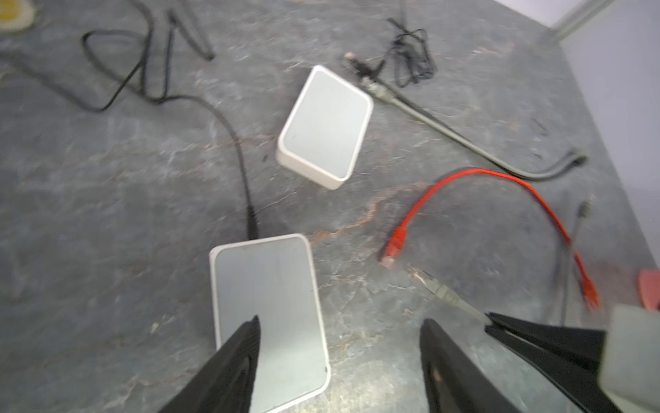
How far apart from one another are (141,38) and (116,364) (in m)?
0.238

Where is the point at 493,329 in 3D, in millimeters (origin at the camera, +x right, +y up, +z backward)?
(119, -88, -174)

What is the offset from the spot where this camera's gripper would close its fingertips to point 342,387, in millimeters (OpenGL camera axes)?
(8, -86, -91)

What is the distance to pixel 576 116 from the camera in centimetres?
48.6

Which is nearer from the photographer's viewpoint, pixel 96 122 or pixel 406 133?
pixel 96 122

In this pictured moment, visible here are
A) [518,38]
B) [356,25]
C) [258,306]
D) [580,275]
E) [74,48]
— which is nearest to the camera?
[258,306]

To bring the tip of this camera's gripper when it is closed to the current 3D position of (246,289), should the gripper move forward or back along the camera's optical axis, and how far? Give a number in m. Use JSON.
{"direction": "forward", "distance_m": 0.065}

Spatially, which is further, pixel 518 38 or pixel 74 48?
pixel 518 38

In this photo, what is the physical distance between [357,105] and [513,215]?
259mm

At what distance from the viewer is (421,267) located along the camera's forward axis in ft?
0.793

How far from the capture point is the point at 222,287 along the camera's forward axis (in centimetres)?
15.4

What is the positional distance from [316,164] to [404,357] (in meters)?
0.180

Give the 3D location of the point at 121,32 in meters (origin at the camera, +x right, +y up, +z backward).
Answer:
(-0.182, 0.137, -0.199)

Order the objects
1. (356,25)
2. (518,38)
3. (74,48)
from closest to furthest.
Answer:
(74,48), (356,25), (518,38)

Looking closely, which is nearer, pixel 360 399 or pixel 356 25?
pixel 360 399

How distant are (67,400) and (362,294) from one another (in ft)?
0.643

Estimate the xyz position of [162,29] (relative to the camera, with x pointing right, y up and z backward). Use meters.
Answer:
(-0.157, 0.149, -0.212)

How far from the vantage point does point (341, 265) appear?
0.696 ft

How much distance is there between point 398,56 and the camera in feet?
1.065

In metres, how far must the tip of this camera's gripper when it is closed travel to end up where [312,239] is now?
0.118

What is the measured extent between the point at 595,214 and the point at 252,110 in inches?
22.50

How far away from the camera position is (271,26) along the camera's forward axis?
0.850ft

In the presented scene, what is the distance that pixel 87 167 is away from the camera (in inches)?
6.49

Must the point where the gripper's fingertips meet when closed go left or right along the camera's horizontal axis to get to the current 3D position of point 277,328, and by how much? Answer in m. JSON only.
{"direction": "left", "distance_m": 0.038}

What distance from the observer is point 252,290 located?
6.32 inches

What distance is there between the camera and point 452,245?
265 millimetres

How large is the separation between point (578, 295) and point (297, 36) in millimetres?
487
